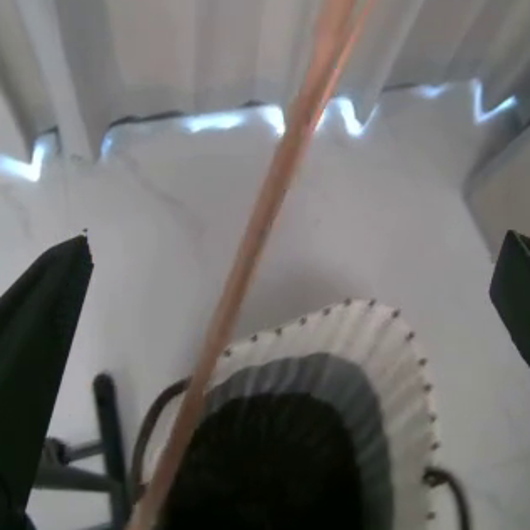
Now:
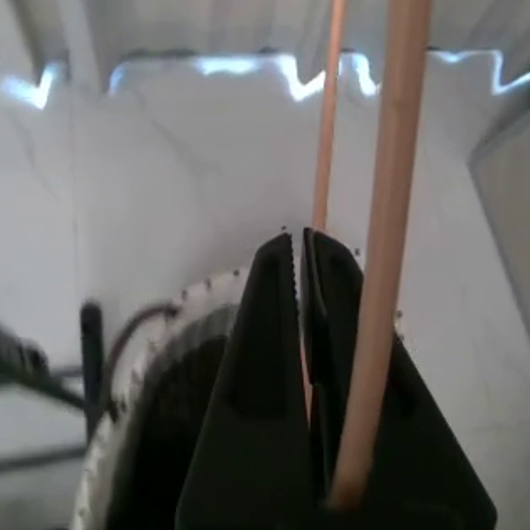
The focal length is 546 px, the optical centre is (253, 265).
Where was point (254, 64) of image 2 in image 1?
[240, 118]
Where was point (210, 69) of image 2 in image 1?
[198, 127]
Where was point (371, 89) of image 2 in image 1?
[358, 130]
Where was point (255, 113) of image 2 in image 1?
[247, 165]
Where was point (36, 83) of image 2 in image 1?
[28, 158]
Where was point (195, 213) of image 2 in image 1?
[198, 272]
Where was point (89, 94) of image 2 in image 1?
[82, 164]
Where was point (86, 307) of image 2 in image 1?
[98, 381]
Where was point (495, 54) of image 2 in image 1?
[474, 83]
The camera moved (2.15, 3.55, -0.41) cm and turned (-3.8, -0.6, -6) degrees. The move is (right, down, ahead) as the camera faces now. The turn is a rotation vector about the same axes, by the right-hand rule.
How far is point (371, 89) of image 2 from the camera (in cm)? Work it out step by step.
In image 1: (358, 130)
Lens distortion: small
Corrected for the turn = (358, 130) rotated by (3.8, 0.6, 6) degrees = (382, 103)
Disparity in y = 103 - 89 = 14 px
Pixels from centre = 103 - 265 = -162 px
Depth = (focal length · move down - pixels from centre · move ahead) / disparity = (546 · 3.55 - (-162) · (-0.41)) / 14 = (1938.3 - 66.42) / 14 = 1871.88 / 14 = 133.7 cm
